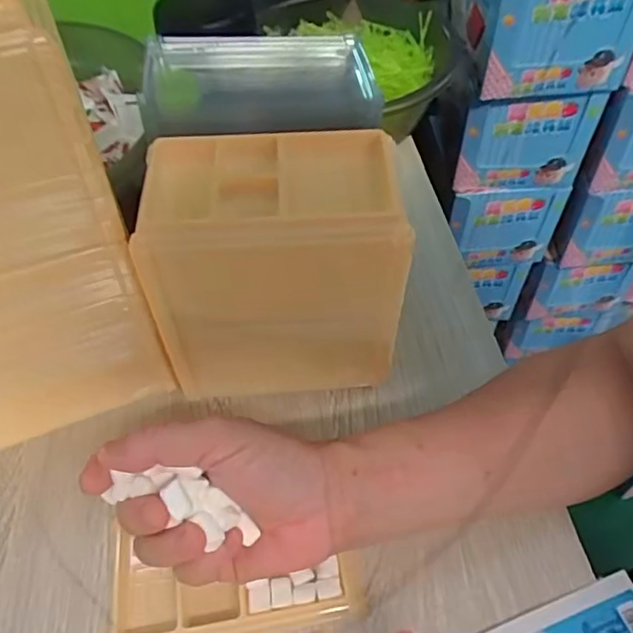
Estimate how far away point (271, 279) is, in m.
0.320
